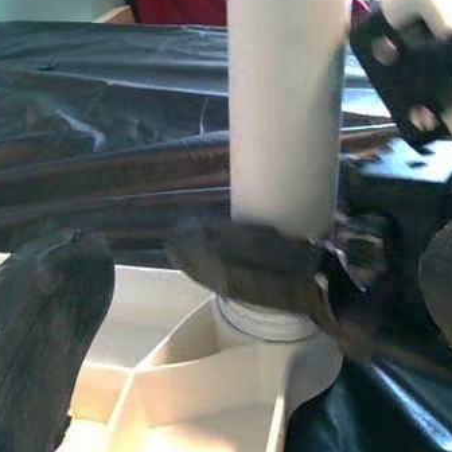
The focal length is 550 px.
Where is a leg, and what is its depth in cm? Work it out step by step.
Position in the image: (287, 47)
Edge pixels: (229, 54), (342, 54)
Size in the image = 342 − 229 = 113 px
Physical size ≈ 3.0 cm
Depth = focal length × physical size / size in the image = 550 × 3.0 / 113 = 14.6 cm
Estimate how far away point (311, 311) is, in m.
0.153
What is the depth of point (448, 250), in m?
0.093
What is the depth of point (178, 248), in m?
0.177
